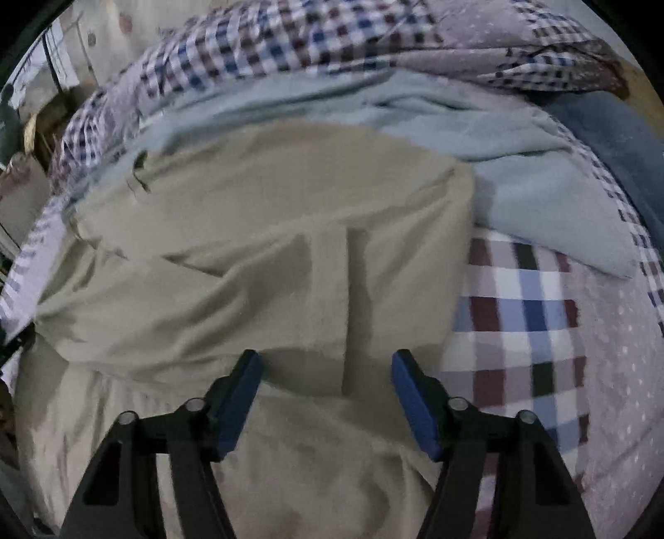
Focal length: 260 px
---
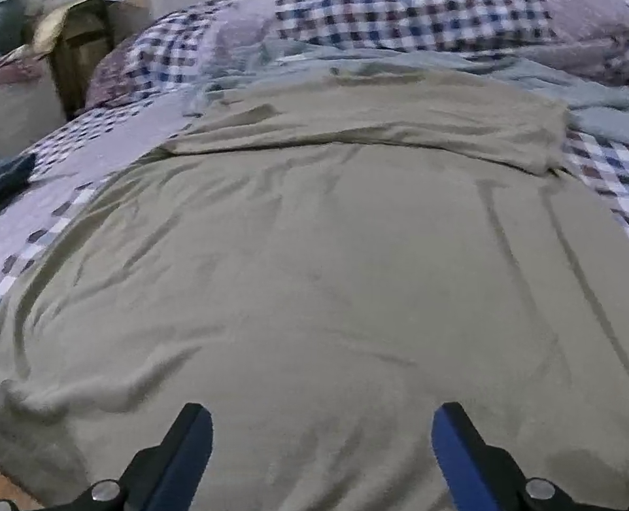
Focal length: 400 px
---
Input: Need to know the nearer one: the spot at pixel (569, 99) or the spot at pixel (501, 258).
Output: The spot at pixel (501, 258)
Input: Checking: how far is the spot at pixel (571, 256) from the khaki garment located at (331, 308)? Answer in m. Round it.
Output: About 0.16 meters
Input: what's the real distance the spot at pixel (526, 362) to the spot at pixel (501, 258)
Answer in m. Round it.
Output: About 0.07 meters
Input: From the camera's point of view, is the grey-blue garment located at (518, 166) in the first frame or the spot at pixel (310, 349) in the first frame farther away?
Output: The grey-blue garment located at (518, 166) in the first frame
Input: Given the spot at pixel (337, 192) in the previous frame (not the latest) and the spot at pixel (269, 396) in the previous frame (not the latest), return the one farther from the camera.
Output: The spot at pixel (337, 192) in the previous frame (not the latest)
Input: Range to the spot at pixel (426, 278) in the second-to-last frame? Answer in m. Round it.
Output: About 0.14 meters
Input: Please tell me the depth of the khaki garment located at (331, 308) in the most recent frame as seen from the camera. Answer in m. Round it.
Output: About 0.22 meters
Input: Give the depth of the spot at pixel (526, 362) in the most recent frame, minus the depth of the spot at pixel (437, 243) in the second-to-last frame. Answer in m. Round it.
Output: 0.03 meters
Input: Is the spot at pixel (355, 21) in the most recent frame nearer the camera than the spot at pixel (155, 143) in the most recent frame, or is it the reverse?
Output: The spot at pixel (155, 143) in the most recent frame
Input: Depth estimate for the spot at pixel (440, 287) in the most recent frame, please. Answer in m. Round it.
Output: About 0.22 meters
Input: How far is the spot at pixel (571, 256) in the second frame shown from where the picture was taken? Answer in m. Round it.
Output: About 0.22 meters
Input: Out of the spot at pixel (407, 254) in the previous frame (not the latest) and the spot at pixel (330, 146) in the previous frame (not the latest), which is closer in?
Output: The spot at pixel (407, 254) in the previous frame (not the latest)
